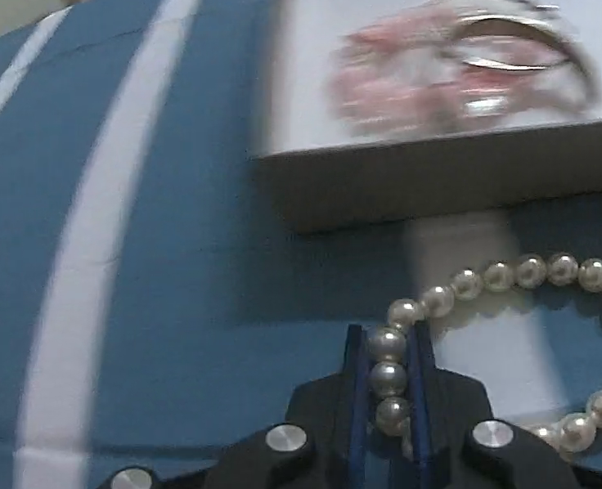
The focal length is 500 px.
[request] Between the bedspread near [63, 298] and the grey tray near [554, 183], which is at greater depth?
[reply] The bedspread.
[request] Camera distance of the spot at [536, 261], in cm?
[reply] 12.8 centimetres.
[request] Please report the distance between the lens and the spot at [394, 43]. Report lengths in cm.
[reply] 19.5 centimetres.
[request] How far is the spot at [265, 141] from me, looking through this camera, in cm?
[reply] 13.7 centimetres.
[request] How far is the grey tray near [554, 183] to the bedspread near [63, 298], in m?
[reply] 0.167 metres.
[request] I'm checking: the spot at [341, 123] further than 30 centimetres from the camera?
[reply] No.
